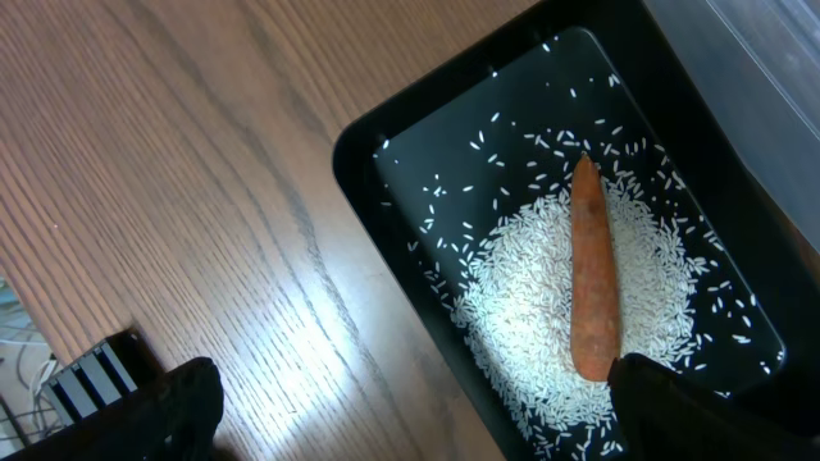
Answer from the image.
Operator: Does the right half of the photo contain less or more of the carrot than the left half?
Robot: More.
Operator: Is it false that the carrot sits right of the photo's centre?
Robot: No.
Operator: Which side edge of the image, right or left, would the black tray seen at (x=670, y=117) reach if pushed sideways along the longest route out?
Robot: Left.
